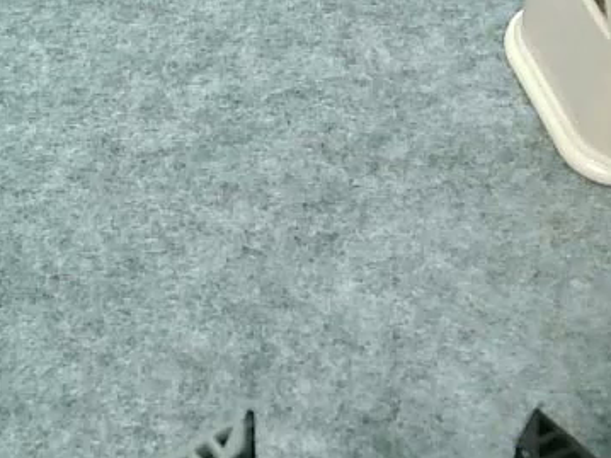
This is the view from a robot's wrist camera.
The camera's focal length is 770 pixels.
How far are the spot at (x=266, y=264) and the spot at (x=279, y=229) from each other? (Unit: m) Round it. 0.01
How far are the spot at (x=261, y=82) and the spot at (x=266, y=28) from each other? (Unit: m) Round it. 0.02
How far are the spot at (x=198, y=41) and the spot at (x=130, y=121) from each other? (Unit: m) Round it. 0.03
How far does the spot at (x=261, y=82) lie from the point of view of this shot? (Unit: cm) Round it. 21
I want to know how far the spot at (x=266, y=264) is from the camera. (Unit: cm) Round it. 18
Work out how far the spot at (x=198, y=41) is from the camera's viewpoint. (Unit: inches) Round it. 8
